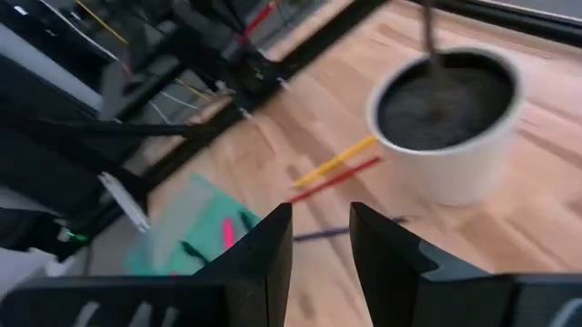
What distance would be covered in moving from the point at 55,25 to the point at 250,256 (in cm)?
402.6

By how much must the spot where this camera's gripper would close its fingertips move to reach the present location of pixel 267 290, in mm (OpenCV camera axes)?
(-16, 6, -52)

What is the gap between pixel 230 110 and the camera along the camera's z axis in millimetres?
695

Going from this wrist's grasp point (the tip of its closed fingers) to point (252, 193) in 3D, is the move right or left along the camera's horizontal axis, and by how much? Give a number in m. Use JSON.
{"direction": "left", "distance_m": 0.089}

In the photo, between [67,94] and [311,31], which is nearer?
[311,31]

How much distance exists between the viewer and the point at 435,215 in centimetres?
35.1

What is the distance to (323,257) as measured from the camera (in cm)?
39.4

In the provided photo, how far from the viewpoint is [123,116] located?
39.08 inches

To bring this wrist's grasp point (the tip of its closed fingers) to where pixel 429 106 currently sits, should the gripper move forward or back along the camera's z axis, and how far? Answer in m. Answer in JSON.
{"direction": "forward", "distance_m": 0.186}

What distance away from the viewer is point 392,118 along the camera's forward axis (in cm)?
31.1

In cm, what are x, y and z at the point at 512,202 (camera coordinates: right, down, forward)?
(23.6, 4.1, 31.8)

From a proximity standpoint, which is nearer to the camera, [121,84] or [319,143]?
[319,143]

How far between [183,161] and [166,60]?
0.51m

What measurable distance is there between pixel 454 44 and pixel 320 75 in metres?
0.25

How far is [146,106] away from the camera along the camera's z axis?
101.6 centimetres

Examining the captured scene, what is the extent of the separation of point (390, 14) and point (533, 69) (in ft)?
1.05

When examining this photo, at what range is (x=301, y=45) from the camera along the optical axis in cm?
71.0

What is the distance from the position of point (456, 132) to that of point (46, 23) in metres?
3.97

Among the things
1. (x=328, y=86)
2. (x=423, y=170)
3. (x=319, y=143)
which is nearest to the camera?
(x=423, y=170)

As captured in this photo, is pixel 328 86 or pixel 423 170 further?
pixel 328 86

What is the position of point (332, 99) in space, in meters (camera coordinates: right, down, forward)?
(0.069, -0.124, 0.565)

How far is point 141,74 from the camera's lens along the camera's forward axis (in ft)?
3.31

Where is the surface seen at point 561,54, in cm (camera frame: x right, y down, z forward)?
(34.6, -14.3, 38.1)

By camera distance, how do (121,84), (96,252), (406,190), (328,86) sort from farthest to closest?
(121,84) → (96,252) → (328,86) → (406,190)

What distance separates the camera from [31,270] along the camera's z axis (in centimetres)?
277.9

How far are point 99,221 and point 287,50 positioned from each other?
64.4 cm

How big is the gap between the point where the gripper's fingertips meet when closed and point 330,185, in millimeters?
348
